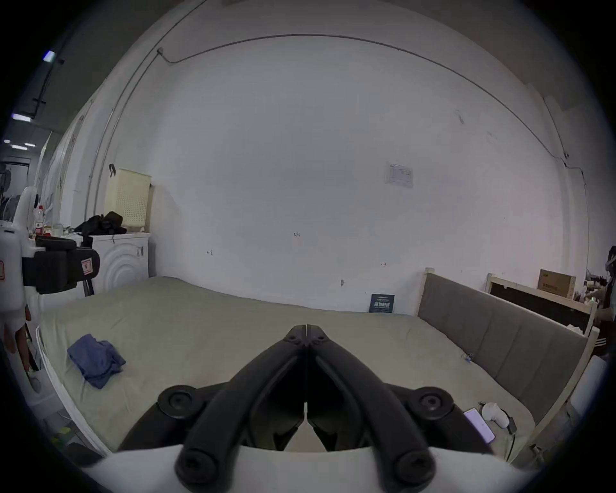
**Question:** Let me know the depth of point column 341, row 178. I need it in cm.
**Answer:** 115.5 centimeters

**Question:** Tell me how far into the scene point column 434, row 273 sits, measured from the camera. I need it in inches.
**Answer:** 42.7 inches

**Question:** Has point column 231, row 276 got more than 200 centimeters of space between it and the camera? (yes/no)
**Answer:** no

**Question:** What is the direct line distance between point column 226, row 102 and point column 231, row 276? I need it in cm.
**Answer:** 144.4 centimeters

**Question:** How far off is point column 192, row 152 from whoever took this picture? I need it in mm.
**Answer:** 1176 millimeters

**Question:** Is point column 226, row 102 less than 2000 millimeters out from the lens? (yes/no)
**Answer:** yes

